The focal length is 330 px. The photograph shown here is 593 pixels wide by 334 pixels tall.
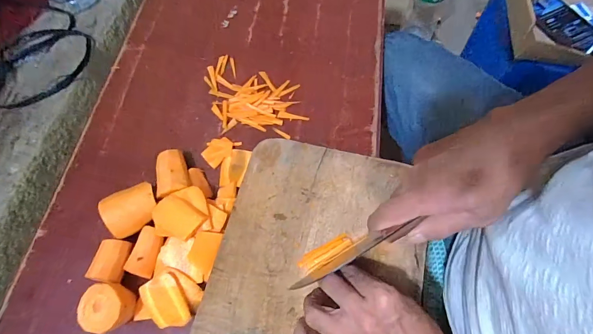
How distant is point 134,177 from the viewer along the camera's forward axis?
1.530 feet

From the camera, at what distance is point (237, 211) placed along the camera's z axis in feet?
1.363

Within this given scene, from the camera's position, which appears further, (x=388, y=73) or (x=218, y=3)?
(x=218, y=3)

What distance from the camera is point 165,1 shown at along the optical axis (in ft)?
1.998

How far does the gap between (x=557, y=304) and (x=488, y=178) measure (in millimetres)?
98

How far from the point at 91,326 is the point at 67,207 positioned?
0.169 meters

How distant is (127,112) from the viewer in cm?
51.8

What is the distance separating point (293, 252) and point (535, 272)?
0.236m

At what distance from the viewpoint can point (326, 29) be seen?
591 mm

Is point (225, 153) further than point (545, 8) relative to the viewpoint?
No

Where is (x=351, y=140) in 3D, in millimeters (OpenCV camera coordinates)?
(79, -37, 473)

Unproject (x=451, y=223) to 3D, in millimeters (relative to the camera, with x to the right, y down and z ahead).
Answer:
(133, 49, 284)

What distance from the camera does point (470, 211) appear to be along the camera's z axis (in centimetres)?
27.5

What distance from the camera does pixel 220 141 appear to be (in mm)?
480

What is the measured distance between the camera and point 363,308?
0.292 metres

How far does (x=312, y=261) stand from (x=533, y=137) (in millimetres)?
246

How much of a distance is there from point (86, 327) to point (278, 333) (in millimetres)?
202

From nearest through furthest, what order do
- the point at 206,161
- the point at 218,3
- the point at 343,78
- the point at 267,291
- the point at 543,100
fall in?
the point at 543,100 → the point at 267,291 → the point at 206,161 → the point at 343,78 → the point at 218,3

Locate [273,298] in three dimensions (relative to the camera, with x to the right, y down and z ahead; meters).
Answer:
(-0.026, 0.147, 0.369)

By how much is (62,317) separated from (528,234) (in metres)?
0.493

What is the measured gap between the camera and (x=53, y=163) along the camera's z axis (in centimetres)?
62.8

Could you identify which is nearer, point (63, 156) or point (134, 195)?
point (134, 195)

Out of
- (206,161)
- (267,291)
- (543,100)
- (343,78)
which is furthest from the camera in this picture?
(343,78)
